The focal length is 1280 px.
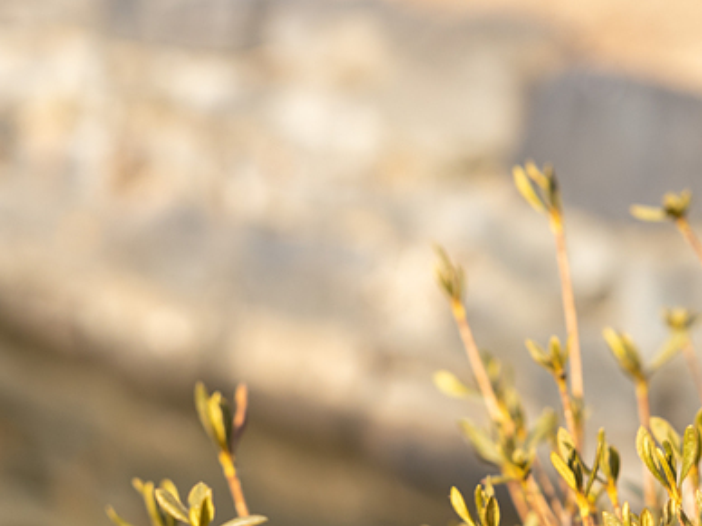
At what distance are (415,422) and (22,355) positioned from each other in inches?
101

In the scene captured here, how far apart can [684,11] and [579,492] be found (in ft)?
18.2

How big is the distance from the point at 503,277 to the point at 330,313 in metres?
0.95

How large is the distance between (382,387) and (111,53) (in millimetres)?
2797

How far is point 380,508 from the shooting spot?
17.9ft

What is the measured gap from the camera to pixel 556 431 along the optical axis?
1233mm

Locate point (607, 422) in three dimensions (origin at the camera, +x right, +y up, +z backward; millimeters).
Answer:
(1045, -649, -5141)

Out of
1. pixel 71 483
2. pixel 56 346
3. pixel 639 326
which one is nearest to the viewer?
pixel 639 326

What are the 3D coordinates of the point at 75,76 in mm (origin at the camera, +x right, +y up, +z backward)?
(-1581, 1069, -7763)

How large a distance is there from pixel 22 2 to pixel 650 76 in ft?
13.2

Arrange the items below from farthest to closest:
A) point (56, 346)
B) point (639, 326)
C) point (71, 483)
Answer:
point (56, 346) → point (71, 483) → point (639, 326)

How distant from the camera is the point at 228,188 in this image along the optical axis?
7.02 metres

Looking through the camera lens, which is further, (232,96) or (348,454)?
(232,96)

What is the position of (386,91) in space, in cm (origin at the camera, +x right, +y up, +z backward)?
(17, 81, -616)

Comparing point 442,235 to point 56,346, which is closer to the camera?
point 442,235

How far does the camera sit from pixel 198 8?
7088mm

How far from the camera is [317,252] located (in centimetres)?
644

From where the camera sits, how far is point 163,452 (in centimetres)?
618

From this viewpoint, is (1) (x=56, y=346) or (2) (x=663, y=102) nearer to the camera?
(2) (x=663, y=102)

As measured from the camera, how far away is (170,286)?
688cm

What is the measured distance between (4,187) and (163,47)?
5.15ft

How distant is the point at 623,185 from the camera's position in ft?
17.5

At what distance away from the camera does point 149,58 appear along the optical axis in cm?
736
